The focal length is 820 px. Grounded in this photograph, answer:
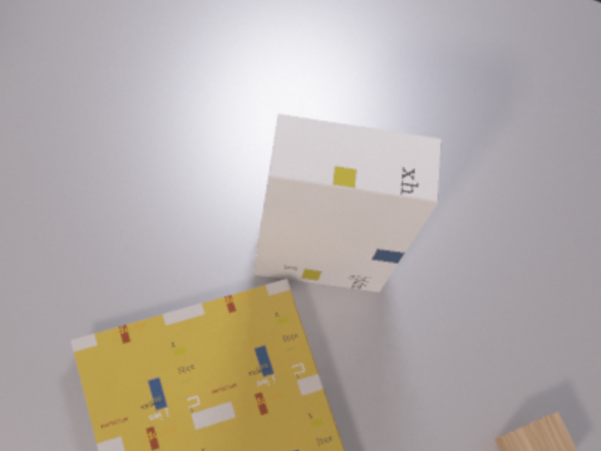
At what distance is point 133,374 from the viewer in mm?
520

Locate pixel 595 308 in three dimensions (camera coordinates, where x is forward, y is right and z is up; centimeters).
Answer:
(59.0, 21.6, -6.1)

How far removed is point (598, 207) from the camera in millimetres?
621

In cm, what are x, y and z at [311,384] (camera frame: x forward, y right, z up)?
(52.8, 0.7, -10.3)

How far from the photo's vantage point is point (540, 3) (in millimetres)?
686

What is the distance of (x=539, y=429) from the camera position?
518 mm

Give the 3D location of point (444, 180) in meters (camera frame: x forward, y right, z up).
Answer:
(0.615, 0.108, 0.033)

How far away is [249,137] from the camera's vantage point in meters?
0.612

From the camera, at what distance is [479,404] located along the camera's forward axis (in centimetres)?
55.5

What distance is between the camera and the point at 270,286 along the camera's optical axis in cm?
55.0

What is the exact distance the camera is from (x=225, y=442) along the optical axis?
51.0cm

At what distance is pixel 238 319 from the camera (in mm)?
540
